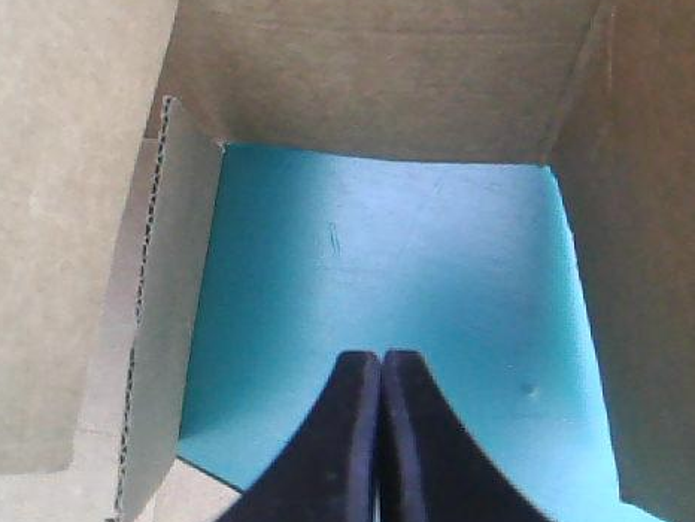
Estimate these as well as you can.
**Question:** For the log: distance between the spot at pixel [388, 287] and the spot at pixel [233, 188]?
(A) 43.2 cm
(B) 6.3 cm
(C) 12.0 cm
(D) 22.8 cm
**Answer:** B

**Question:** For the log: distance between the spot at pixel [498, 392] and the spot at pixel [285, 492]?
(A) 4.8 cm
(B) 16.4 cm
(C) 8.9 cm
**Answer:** B

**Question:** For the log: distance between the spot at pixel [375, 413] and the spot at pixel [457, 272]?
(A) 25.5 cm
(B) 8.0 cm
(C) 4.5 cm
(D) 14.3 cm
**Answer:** D

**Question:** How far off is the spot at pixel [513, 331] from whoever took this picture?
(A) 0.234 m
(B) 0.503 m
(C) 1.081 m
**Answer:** A

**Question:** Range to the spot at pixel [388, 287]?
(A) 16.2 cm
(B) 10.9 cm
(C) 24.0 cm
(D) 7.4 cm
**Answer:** C

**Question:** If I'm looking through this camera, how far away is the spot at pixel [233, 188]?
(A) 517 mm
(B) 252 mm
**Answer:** B

